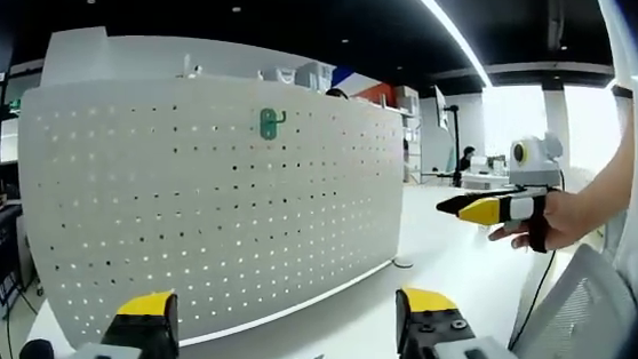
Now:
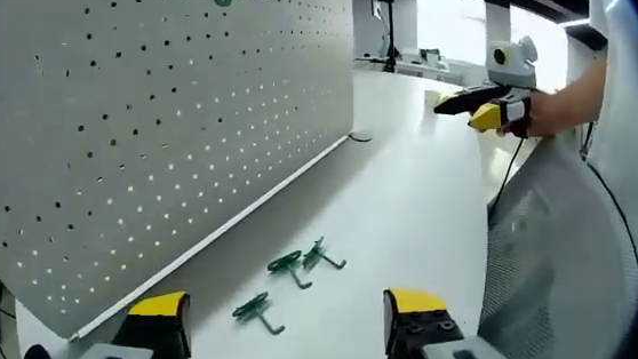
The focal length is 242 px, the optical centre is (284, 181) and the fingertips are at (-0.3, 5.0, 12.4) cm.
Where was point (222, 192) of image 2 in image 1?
[248, 298]
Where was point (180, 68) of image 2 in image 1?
[224, 191]
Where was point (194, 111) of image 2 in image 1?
[233, 229]
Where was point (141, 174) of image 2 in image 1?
[179, 266]
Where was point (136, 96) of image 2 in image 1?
[184, 207]
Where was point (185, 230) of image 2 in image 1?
[208, 318]
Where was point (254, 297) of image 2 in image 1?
out of view
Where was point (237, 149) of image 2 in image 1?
[268, 265]
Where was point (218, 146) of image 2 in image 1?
[251, 261]
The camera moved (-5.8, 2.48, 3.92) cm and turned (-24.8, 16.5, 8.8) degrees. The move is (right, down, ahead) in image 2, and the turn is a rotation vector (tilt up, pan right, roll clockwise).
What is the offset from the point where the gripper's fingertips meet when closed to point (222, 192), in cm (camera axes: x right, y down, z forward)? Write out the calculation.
In image 1: (248, 298)
Lens distortion: small
Without the rotation = (248, 298) rotated by (24.8, -16.5, -8.8) degrees = (190, 198)
Shift in x = 190 - 222 = -32 px
Pixels from centre = 190 - 284 = -94 px
Depth = (focal length * move right - pixels from centre * move ahead) / shift = (242 * (-5.8) - (-94) * 3.92) / (-32) = (-1403.6 - (-368.48)) / (-32) = -1035.12 / (-32) = 32.3 cm
Right of the camera: about -8.5 cm
Down from the camera: about 1.5 cm
Offset = (right, down, depth) - fingertips = (-8.5, 1.5, 32.3) - (-0.3, 5.0, 12.4) = (-8.2, -3.5, 19.9) cm
Is that point where the fingertips would close? no
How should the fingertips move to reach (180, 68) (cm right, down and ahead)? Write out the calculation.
In image 1: (224, 191)
Lens distortion: too large to triangulate
Depth by eye: about 21.2 cm
Right of the camera: about -10.7 cm
Down from the camera: about -11.6 cm
Offset = (right, down, depth) - fingertips = (-10.7, -11.6, 21.2) - (-0.3, 5.0, 12.4) = (-10.4, -16.6, 8.8) cm
Is that point where the fingertips would close? no
